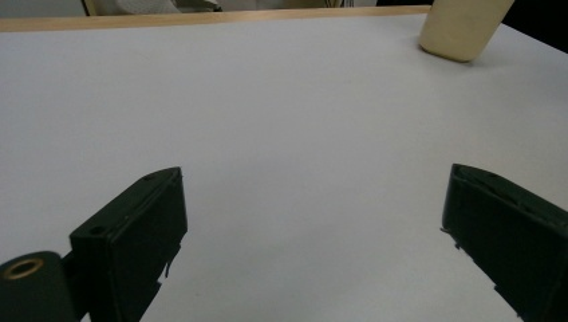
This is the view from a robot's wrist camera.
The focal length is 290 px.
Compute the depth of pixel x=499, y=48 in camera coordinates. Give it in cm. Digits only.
45.0
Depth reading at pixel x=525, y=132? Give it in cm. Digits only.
29.4
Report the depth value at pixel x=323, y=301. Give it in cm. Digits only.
15.7
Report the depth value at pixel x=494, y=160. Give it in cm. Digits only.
25.7
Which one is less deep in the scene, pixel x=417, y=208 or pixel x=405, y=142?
pixel x=417, y=208
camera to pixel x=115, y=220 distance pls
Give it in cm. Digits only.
6.3
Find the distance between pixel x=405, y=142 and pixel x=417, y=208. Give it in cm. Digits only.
7.3
